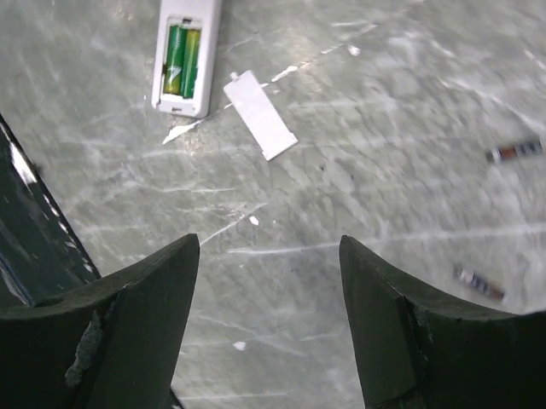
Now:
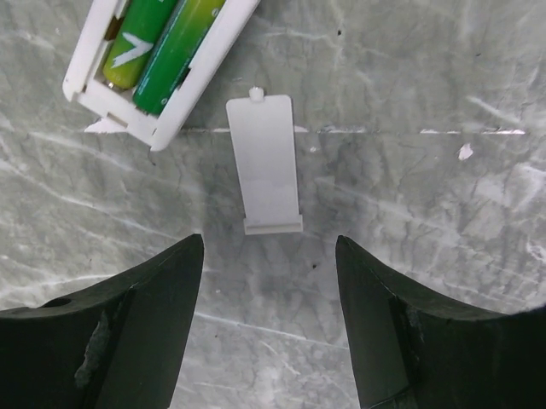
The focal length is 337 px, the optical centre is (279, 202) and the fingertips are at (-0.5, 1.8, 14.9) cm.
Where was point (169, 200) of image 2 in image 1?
[218, 162]
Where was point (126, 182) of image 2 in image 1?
[193, 162]
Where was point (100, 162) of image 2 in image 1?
[177, 156]
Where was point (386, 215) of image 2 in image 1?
[340, 109]
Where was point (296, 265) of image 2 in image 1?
[311, 173]
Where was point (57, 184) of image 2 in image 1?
[160, 182]
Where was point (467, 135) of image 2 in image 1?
[347, 42]
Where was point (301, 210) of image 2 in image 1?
[290, 130]
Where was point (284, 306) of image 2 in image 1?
[323, 215]
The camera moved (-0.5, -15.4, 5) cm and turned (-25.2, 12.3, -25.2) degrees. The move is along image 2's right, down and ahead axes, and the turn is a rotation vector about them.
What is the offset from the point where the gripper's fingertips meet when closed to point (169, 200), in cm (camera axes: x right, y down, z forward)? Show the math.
In image 1: (218, 162)
Lens distortion: small
Corrected for the turn = (218, 162) rotated by (25.2, -12.3, 25.2) degrees = (188, -62)
Parallax in y = -62 - 200 = -262 px
Pixels from centre = -62 - 202 = -264 px
Depth = (focal length × move down - pixels from centre × move ahead) / parallax = (337 × (-15.4) - (-264) × 5) / (-262) = (-5189.8 - (-1320)) / (-262) = -3869.8 / (-262) = 14.8 cm
Right of the camera = (x - centre x) × depth / focal length = (169 - 279) × 14.8 / 337 = -4.8 cm
Down from the camera = (y - centre y) × depth / focal length = (200 - 202) × 14.8 / 337 = -0.1 cm
Offset = (right, down, depth) - fingertips = (-4.8, -0.1, 14.8) - (-0.5, 1.8, 14.9) = (-4.3, -1.9, -0.1) cm
If I closed now, would that point be between the fingertips? maybe
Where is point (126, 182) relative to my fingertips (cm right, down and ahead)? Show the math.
In image 1: (193, 162)
Lens distortion: small
Corrected for the turn = (193, 162) rotated by (25.2, -12.3, 25.2) degrees = (157, -81)
Parallax in y = -81 - 182 = -263 px
Pixels from centre = -81 - 202 = -283 px
Depth = (focal length × move down - pixels from centre × move ahead) / parallax = (337 × (-15.4) - (-283) × 5) / (-263) = (-5189.8 - (-1415)) / (-263) = -3774.8 / (-263) = 14.4 cm
Right of the camera = (x - centre x) × depth / focal length = (126 - 279) × 14.4 / 337 = -6.5 cm
Down from the camera = (y - centre y) × depth / focal length = (182 - 202) × 14.4 / 337 = -0.9 cm
Offset = (right, down, depth) - fingertips = (-6.5, -0.9, 14.4) - (-0.5, 1.8, 14.9) = (-6.0, -2.7, -0.5) cm
If I closed now, would that point be between the fingertips? no
